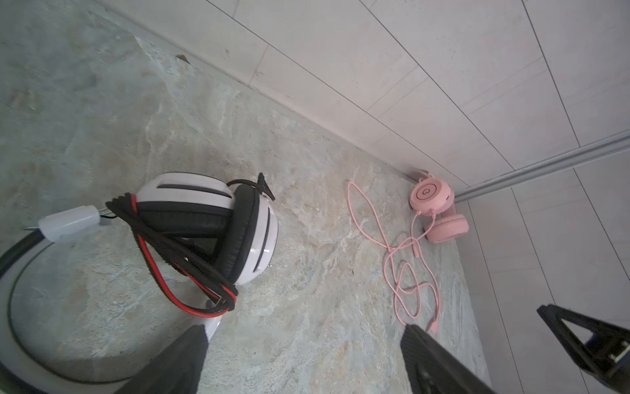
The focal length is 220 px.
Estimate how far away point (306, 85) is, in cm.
42.7
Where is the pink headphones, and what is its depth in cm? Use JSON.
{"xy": [431, 199], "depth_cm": 55.7}
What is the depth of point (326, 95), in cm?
44.8
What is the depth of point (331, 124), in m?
0.52
